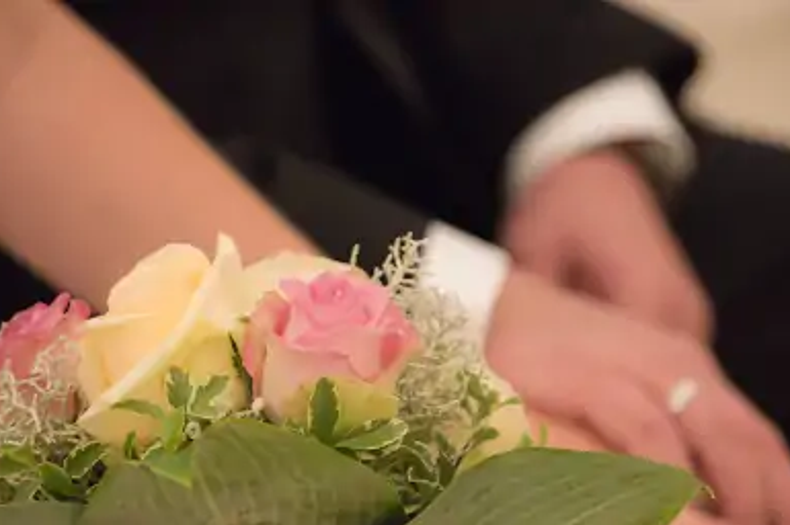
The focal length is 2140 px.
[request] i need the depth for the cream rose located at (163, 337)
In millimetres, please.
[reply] Around 637 mm.
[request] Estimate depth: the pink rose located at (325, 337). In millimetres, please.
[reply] Around 631 mm.
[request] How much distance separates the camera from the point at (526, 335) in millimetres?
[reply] Around 902 mm.
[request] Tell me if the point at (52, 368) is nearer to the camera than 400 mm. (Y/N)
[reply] N.
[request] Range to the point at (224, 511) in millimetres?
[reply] Around 621 mm.
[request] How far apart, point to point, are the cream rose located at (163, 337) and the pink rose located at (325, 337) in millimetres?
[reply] Around 49 mm.
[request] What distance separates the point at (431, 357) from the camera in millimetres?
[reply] Around 664 mm.
